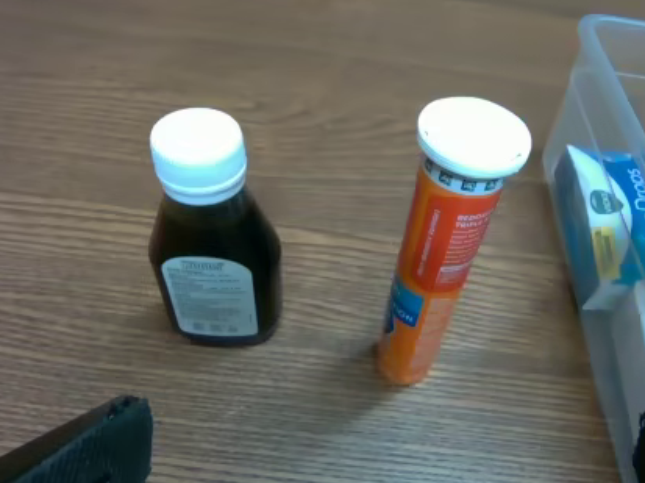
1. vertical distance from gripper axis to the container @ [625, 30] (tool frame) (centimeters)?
Up: 5.5 cm
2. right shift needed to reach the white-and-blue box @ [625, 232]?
Yes
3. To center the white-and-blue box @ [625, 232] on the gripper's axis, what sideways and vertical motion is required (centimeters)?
Right: 12.2 cm, then down: 3.7 cm
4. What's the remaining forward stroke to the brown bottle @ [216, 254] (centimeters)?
9.8 cm
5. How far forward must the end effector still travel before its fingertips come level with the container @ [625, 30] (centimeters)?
26.7 cm
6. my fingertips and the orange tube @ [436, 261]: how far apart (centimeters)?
8.4 cm
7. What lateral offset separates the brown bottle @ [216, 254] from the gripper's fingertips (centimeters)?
Left: 6.5 cm
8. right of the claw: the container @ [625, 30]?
Yes
